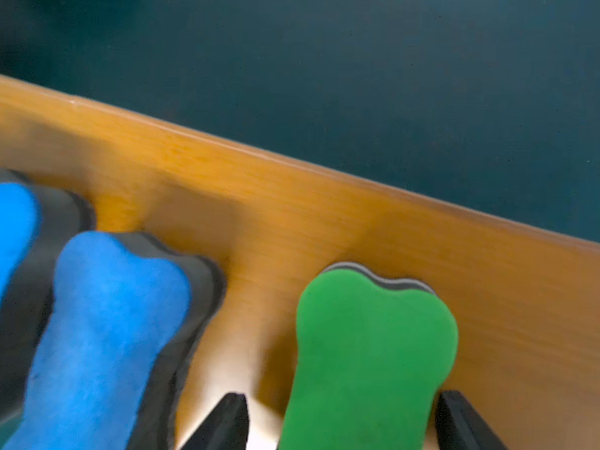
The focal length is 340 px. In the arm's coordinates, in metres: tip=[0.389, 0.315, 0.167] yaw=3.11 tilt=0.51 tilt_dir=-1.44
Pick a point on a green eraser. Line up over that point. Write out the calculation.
Green eraser: at (361, 348)
Going straight down, the gripper lands at: (347, 421)
Offset right in the image ≈ 0.004 m
Offset up in the image ≈ 0.024 m
Image right, in the arm's axes = (cos(yaw), sin(yaw)) = (cos(3.11), sin(3.11)) = (-1.000, 0.032)
Image up, in the arm's axes = (-sin(yaw), cos(yaw)) = (-0.032, -1.000)
Move = offset right * image right + offset up * image up = 0.004 * (-1.000, 0.032) + 0.024 * (-0.032, -1.000) = (-0.005, -0.024) m
New position = tip + move = (0.389, 0.315) + (-0.005, -0.024) = (0.384, 0.291) m
Length of the move = sqrt((-0.005)^2 + (-0.024)^2) = 0.025 m
Lined up before the move (within 0.02 m)? 0.025 >= 0.02, so no
